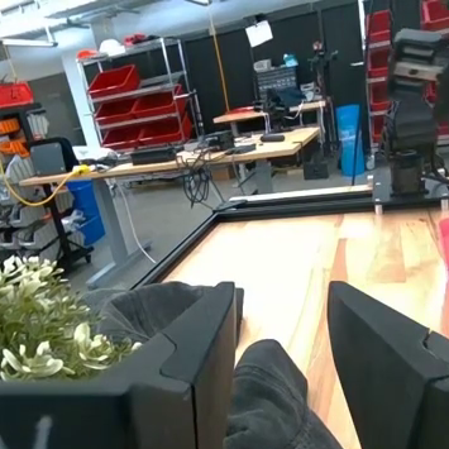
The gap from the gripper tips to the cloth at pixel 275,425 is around 20 cm.
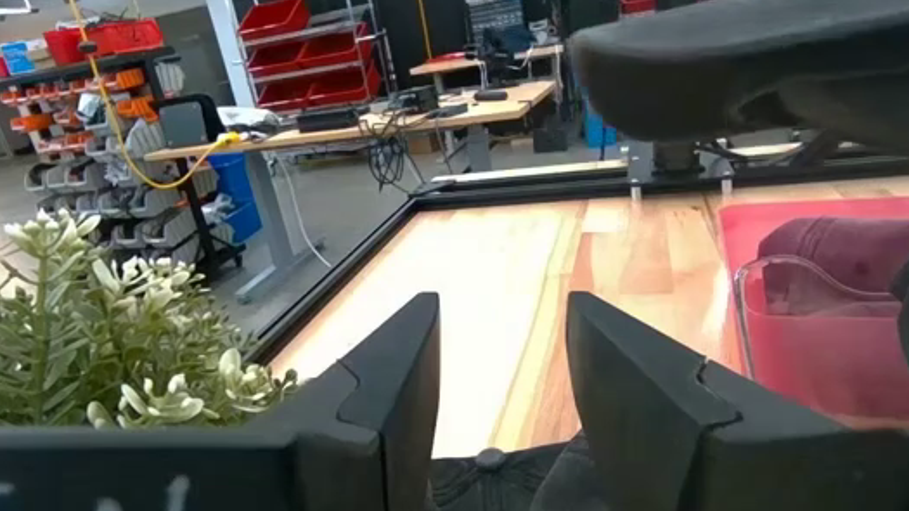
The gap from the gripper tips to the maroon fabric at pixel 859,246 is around 32 cm.
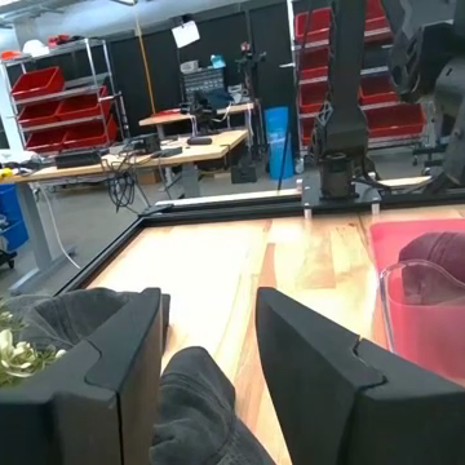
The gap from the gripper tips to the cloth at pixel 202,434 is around 19 cm.
